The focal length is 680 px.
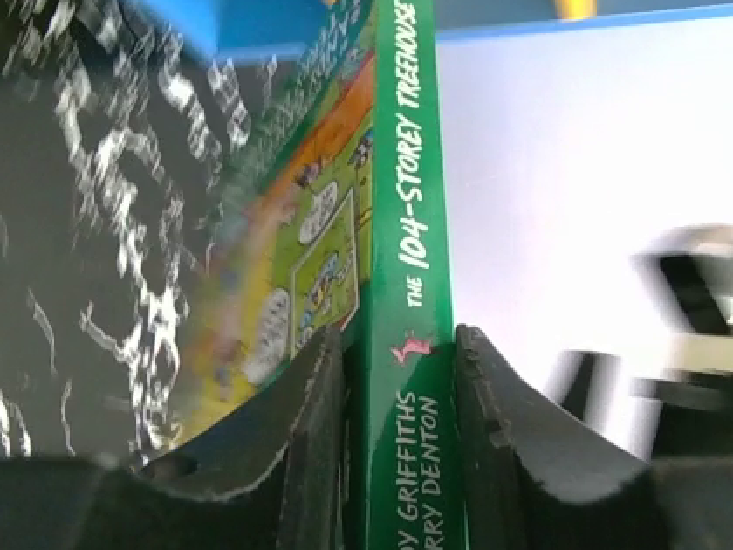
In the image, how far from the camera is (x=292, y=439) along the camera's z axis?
8.7 cm

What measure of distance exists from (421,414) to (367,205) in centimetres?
5.4

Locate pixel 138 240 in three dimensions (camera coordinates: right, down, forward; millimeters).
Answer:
(-146, -23, 449)

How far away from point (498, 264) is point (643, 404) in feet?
1.18

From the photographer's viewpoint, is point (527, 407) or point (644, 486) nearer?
point (644, 486)

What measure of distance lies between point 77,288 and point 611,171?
1.404ft

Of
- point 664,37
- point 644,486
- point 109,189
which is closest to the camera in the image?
point 644,486

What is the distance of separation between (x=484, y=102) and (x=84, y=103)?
1.099ft

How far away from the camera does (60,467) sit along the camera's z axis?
3.6 centimetres

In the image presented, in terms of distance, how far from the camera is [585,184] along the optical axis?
0.59 m

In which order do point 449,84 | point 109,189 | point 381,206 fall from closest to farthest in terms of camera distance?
point 381,206
point 109,189
point 449,84

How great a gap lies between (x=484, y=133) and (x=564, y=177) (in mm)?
82

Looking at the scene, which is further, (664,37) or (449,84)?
(449,84)

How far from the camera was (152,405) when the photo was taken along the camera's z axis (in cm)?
46.9

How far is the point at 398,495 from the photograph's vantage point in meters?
0.13

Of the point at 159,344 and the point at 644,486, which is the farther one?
the point at 159,344

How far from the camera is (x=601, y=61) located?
0.55 m

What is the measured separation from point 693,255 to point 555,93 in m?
0.33

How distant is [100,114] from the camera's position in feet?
1.36

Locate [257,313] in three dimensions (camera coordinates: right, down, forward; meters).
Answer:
(-0.034, 0.012, 0.216)

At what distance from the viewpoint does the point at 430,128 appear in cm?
18.2

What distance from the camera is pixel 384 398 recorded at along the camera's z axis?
137 millimetres

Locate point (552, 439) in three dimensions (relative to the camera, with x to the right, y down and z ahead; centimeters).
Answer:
(2.4, 2.1, 8.5)
